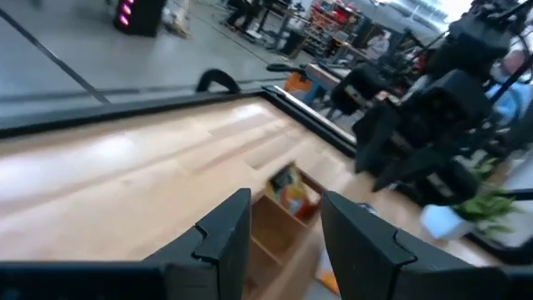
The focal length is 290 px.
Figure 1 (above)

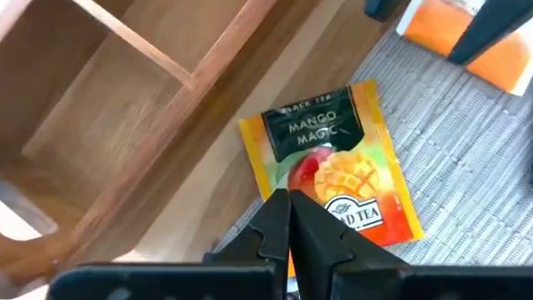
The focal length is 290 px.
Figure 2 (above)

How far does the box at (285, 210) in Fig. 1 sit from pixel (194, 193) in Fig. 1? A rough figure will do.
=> Best guess: 0.12 meters.
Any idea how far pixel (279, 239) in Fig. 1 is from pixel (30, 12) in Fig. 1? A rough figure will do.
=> About 3.48 meters apart.
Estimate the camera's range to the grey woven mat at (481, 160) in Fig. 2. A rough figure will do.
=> The camera is 0.14 meters from the grey woven mat at (481, 160) in Fig. 2.
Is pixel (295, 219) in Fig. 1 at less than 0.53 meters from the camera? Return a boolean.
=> True
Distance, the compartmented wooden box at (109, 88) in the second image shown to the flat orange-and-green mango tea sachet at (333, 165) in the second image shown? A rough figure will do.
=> Straight line: 0.12 meters.
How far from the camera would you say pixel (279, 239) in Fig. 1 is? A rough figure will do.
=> The camera is 0.36 meters from pixel (279, 239) in Fig. 1.
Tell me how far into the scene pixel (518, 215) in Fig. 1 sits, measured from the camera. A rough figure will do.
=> 0.66 meters, roughly.
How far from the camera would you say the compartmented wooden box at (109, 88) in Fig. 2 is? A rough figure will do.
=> 0.15 meters or so.
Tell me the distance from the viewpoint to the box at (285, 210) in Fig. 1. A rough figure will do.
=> Somewhere near 0.36 meters.
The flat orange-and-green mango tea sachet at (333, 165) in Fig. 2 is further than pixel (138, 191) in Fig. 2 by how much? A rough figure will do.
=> About 0.03 meters.
